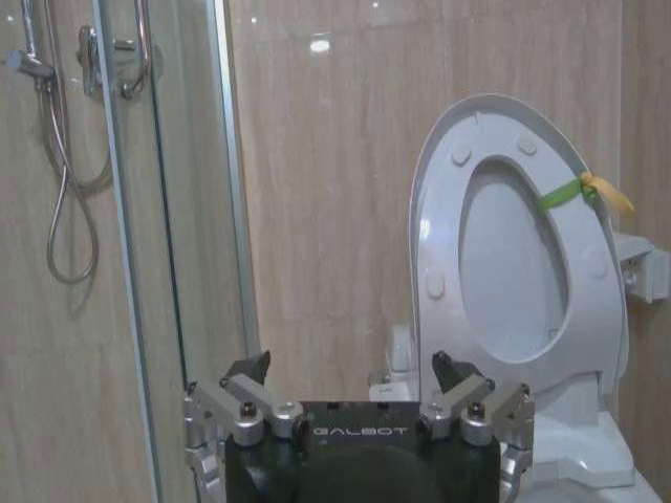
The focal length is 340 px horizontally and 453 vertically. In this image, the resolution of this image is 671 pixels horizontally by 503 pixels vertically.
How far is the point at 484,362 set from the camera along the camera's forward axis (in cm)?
60.6

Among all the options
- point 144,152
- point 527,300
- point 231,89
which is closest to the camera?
point 144,152

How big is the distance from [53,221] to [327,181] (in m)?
0.795

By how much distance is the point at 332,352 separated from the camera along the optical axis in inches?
37.88

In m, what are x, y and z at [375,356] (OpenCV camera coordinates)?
(0.114, 0.217, 0.968)

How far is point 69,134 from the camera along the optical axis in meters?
0.982

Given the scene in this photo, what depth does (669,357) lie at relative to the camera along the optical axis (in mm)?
849

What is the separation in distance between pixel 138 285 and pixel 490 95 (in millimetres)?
721

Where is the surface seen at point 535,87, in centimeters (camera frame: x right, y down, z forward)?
(56.1, -35.3, 94.7)

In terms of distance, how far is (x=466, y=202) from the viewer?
690 millimetres

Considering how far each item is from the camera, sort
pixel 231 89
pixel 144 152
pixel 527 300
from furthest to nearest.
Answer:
pixel 231 89 > pixel 527 300 > pixel 144 152

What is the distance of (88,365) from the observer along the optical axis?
1.010 meters

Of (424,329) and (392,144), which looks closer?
(424,329)

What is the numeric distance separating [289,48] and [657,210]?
101.5 centimetres

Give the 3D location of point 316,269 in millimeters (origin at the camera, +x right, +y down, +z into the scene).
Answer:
(-56, 31, 960)

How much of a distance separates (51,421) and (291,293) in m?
0.779

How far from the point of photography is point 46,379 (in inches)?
39.85

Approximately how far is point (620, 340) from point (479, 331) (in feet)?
0.770

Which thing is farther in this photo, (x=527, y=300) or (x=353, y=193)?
(x=353, y=193)

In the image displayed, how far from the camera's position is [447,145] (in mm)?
712

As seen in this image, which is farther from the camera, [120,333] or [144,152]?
[120,333]

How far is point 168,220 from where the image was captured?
1.842ft

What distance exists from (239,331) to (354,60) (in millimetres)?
646
